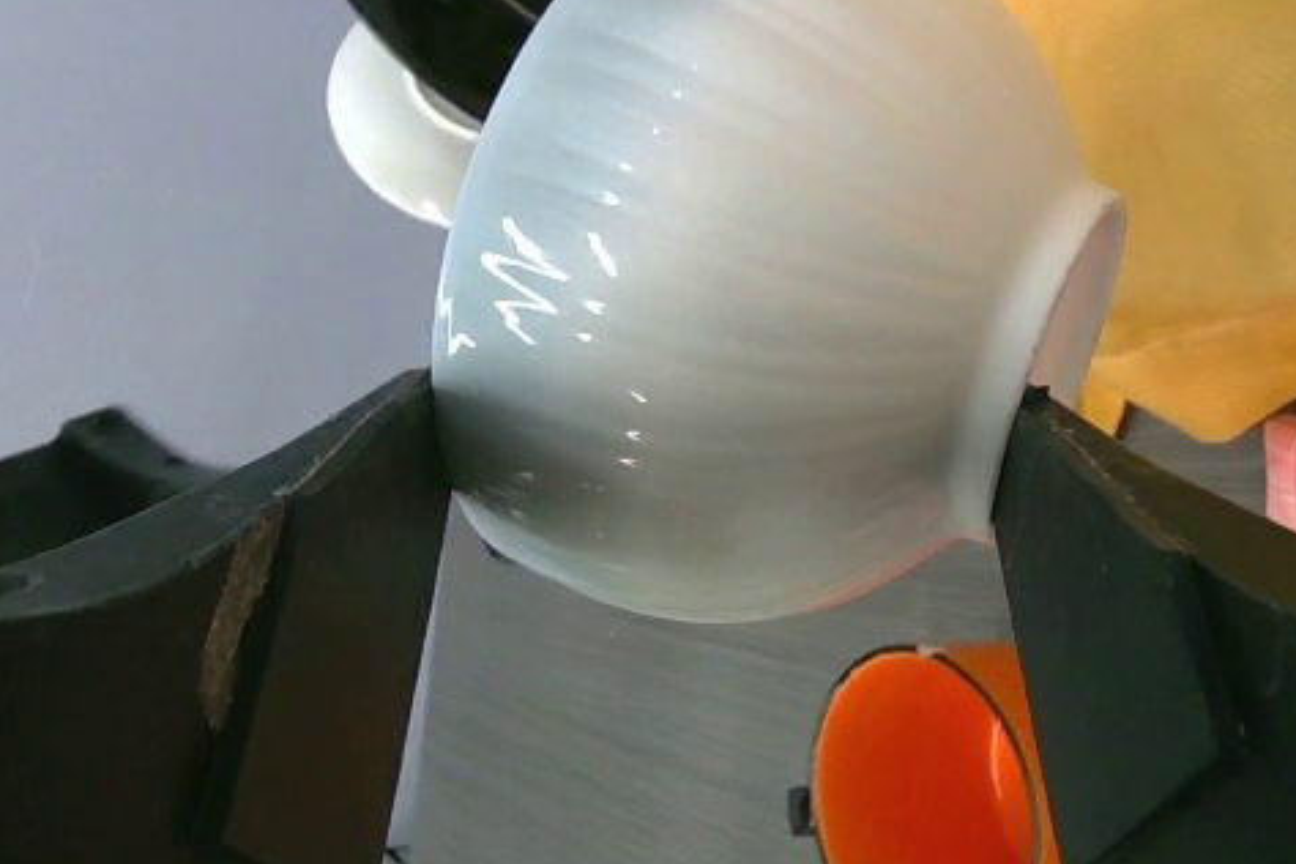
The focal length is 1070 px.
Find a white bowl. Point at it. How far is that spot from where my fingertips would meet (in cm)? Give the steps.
Where the fingertips would meet: pixel (725, 404), depth ≈ 14.9 cm
White bowl: pixel (780, 236), depth ≈ 12.1 cm
Forward = object depth - fingertip depth = 12.1 - 14.9 = -2.8 cm
Right of the fingertips ≈ 0.7 cm
Down from the fingertips ≈ -2.2 cm
Total distance = √(forward² + right² + down²) = √((-2.8)² + 0.7² + (-2.2)²) = 3.6 cm
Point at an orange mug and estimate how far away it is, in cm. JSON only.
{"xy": [925, 794], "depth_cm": 34.9}
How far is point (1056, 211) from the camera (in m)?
0.14
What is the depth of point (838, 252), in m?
0.12
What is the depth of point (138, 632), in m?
0.07
